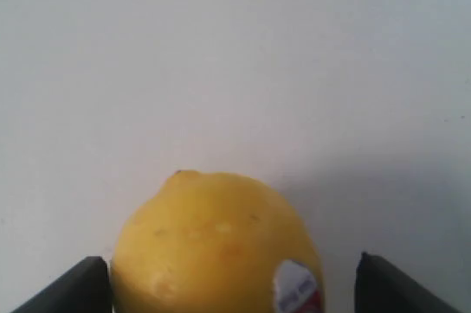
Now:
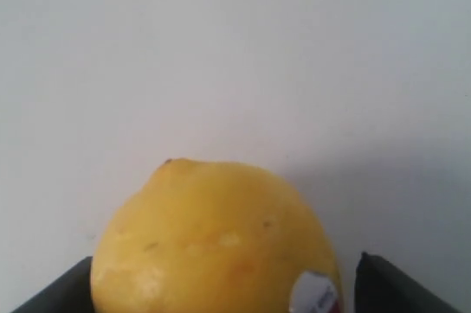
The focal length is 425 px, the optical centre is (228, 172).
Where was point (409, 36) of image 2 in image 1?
[386, 68]
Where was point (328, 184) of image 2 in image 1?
[315, 202]
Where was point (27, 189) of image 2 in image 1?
[45, 209]
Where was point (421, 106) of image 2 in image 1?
[398, 131]
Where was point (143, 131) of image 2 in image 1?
[148, 156]
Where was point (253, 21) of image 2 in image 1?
[246, 56]
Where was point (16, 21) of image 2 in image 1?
[36, 59]
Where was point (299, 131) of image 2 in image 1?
[288, 155]
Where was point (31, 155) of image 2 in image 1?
[49, 178]
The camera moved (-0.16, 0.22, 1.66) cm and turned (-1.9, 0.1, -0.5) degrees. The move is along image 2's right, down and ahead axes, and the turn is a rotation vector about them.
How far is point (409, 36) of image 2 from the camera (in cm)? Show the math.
Same point in image 1: (386, 68)
Lens distortion: small
Corrected for the turn = (386, 68) rotated by (1.9, -0.1, 0.5) degrees = (387, 54)
Disparity in x = 387 − 409 = -22 px
Pixels from centre = 387 − 228 = 159 px
Depth = (focal length × move right − pixels from centre × move ahead) ÷ disparity = (425 × (-0.16) − 159 × 1.66) ÷ (-22) = (-68 − 263.94) ÷ (-22) = -331.94 ÷ (-22) = 15.1 cm
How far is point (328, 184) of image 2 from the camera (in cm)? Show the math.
Same point in image 1: (315, 202)
Lens distortion: small
Corrected for the turn = (315, 202) rotated by (1.9, -0.1, 0.5) degrees = (314, 189)
Disparity in x = 314 − 328 = -14 px
Pixels from centre = 314 − 228 = 86 px
Depth = (focal length × move right − pixels from centre × move ahead) ÷ disparity = (425 × (-0.16) − 86 × 1.66) ÷ (-14) = (-68 − 142.76) ÷ (-14) = -210.76 ÷ (-14) = 15.1 cm
